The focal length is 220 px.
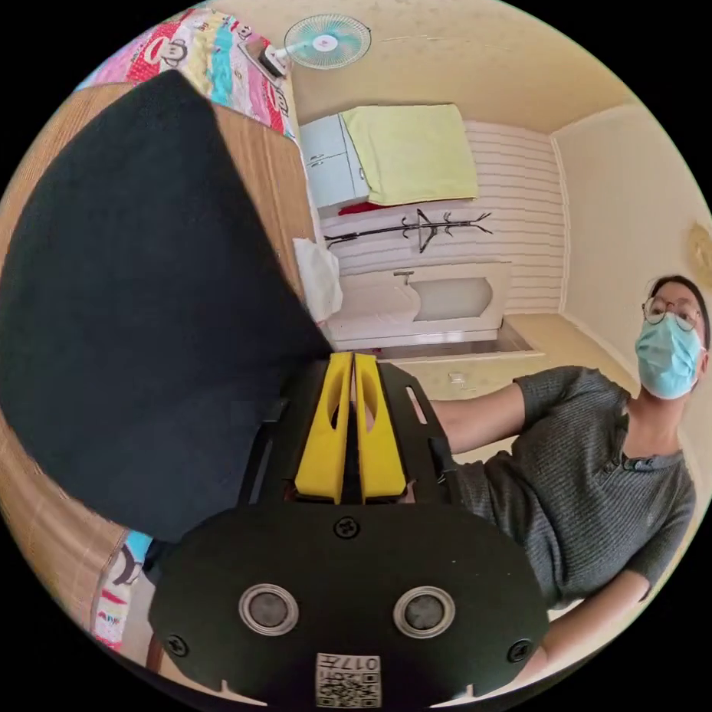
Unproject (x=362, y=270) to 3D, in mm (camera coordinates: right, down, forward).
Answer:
(72, -922, 2214)

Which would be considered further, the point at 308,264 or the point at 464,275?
the point at 464,275

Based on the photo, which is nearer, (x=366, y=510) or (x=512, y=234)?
(x=366, y=510)

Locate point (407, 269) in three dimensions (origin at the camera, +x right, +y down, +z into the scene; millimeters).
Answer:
(517, -876, 2046)

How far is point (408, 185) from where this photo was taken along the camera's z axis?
56.92 inches

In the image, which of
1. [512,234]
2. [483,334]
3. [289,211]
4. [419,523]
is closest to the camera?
[419,523]

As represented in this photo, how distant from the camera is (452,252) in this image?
74.62 inches

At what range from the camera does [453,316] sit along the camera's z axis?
2279mm

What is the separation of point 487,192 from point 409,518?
2489mm

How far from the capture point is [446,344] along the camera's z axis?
2542mm

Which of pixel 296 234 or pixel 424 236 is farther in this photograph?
pixel 424 236

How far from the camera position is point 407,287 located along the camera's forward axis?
7.132 ft

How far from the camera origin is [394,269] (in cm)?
211.0

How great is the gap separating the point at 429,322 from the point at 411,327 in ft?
0.759

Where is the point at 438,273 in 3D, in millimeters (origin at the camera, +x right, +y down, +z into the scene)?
(840, -836, 2011)

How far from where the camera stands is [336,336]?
9.084ft

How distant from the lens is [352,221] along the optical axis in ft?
6.314

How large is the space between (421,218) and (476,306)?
1096 mm

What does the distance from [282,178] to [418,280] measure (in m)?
1.778

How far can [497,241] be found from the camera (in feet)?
5.650

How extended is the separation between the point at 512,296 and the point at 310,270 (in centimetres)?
230.9

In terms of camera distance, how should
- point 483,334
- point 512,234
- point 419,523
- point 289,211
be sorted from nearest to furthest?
point 419,523
point 289,211
point 512,234
point 483,334

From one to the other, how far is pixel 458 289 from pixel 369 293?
0.970 m
